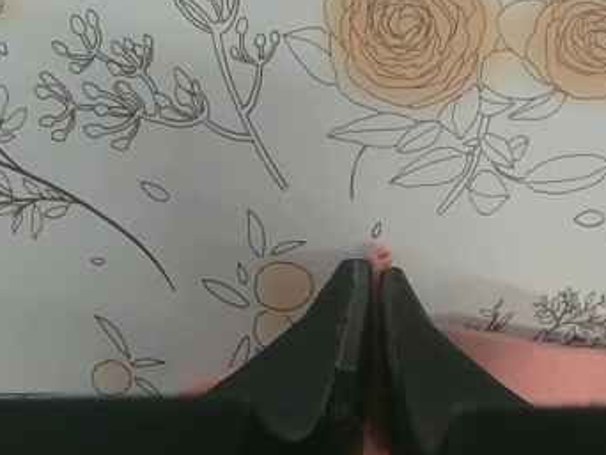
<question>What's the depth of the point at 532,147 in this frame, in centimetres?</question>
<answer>15.0 centimetres</answer>
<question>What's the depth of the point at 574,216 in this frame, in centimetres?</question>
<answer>14.9 centimetres</answer>
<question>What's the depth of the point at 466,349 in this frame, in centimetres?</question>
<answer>14.9 centimetres</answer>
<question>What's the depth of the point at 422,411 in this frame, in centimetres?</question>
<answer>7.2 centimetres</answer>
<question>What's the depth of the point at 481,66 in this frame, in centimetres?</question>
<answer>15.2 centimetres</answer>
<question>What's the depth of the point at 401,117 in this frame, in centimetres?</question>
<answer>15.3 centimetres</answer>
